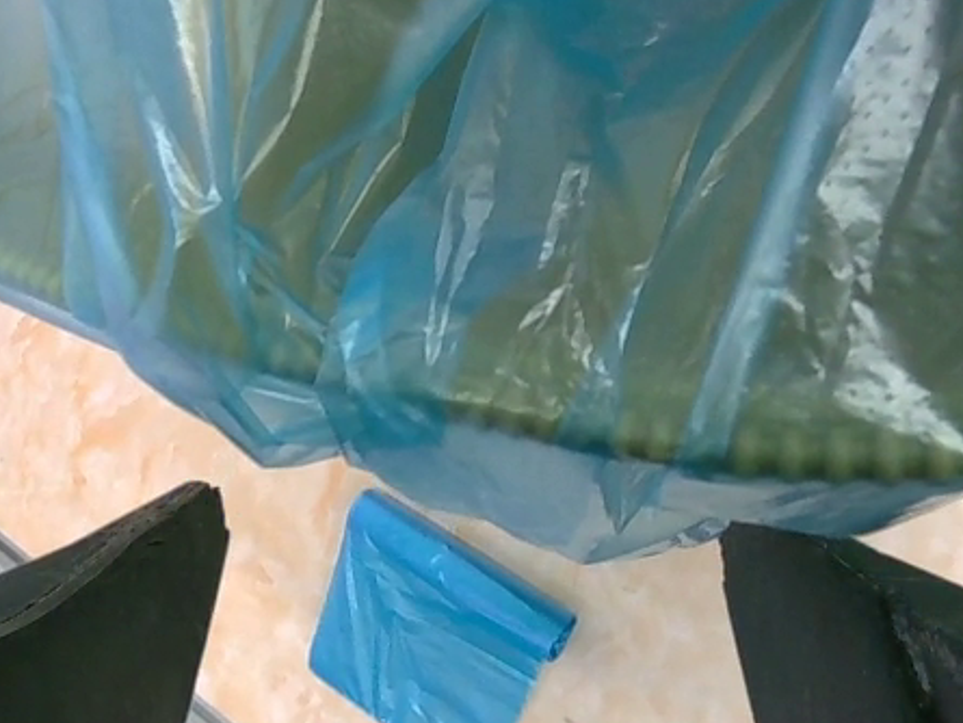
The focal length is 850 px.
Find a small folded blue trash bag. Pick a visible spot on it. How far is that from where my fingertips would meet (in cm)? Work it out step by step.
Where the fingertips would meet: pixel (466, 502), depth ~ 14.9 cm
Small folded blue trash bag: pixel (440, 635), depth ~ 39.4 cm
Forward = object depth - fingertip depth = 39.4 - 14.9 = 24.5 cm
Right of the fingertips ~ -1.1 cm
Down from the fingertips ~ 9.4 cm
Straight-line distance = sqrt(forward**2 + right**2 + down**2) = sqrt(24.5**2 + (-1.1)**2 + 9.4**2) = 26.3 cm
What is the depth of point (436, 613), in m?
0.391
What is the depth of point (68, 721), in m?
0.092
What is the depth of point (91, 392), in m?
0.522
